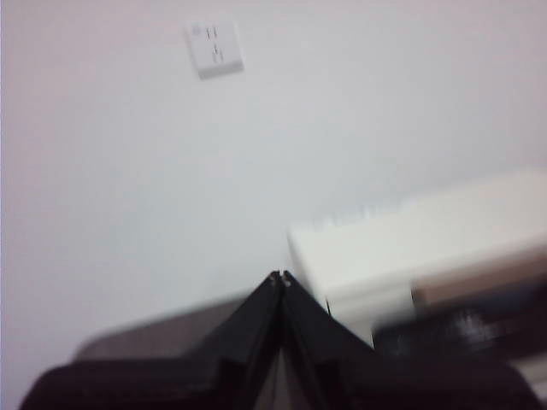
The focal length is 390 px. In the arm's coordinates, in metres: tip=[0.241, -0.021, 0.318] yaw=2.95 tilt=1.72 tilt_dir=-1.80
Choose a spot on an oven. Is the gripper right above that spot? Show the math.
Oven: pixel (427, 248)
Where the gripper would land: below the picture
Offset right in the picture ≈ 0.125 m
Offset up in the picture ≈ 0.246 m
Picture right, in the arm's axes = (cos(yaw), sin(yaw)) = (cos(2.95), sin(2.95)) = (-0.982, 0.190)
Picture up, in the arm's axes = (-sin(yaw), cos(yaw)) = (-0.190, -0.982)
Move = offset right × picture right + offset up × picture up = 0.125 × (-0.982, 0.190) + 0.246 × (-0.190, -0.982) = (-0.169, -0.218) m
New position = tip + move = (0.241, -0.021) + (-0.169, -0.218) = (0.072, -0.239) m
Length of the move = √((-0.169)² + (-0.218)²) = 0.276 m
Lined up (within 0.02 m)? 0.276 ≥ 0.02, so no
